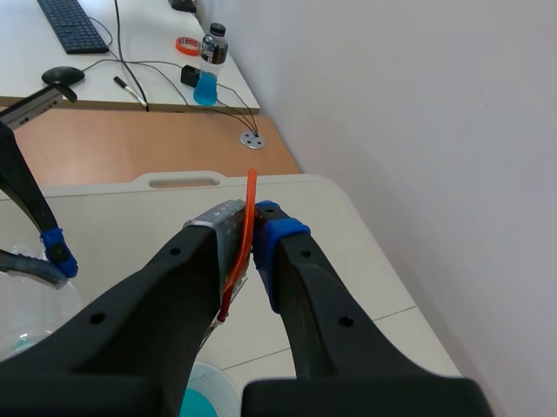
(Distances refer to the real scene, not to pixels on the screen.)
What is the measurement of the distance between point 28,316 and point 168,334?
34.0 centimetres

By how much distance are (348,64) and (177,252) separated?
76.3 cm

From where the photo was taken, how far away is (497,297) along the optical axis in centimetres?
53.1

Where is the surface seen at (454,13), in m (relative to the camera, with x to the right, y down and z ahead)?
(0.276, -0.312, 0.542)

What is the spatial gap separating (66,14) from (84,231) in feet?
3.215

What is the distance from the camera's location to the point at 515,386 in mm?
519

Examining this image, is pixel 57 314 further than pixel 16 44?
No

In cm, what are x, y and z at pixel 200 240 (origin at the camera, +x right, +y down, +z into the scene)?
(-2.3, 0.9, 9.4)

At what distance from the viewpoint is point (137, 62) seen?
1.005m

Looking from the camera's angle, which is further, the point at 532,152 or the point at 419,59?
the point at 419,59

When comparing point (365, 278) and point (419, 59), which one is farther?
point (419, 59)

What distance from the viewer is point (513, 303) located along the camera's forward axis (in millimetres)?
512

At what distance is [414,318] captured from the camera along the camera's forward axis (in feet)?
1.535

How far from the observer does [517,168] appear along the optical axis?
0.491m

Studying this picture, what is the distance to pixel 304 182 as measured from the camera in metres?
0.577

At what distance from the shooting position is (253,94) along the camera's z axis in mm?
1150

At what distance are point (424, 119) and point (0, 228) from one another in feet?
2.094
